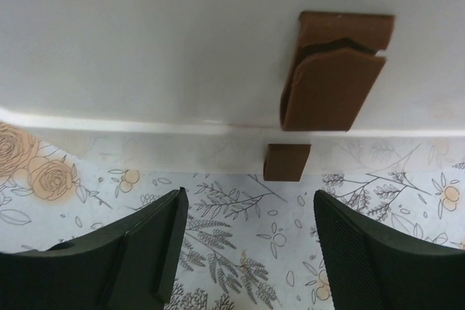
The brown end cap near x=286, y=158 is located 0.032 metres from the end effector's fingertips.
